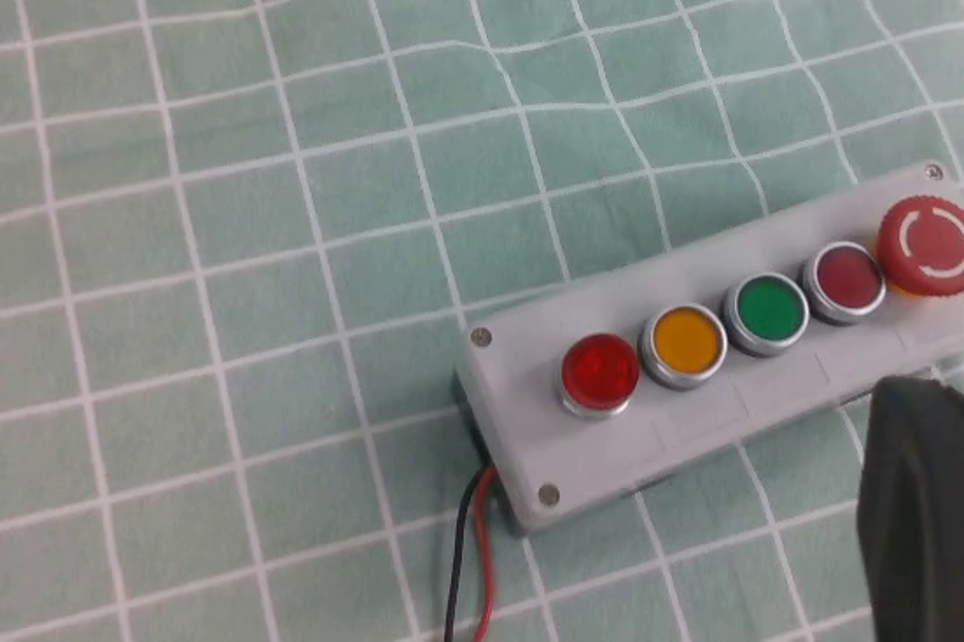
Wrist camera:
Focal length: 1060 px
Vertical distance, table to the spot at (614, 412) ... 72 mm
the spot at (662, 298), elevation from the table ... 65 mm
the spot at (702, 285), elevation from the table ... 66 mm
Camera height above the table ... 410 mm
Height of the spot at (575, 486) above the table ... 64 mm
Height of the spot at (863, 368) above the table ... 64 mm
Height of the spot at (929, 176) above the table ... 61 mm
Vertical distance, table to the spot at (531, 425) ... 65 mm
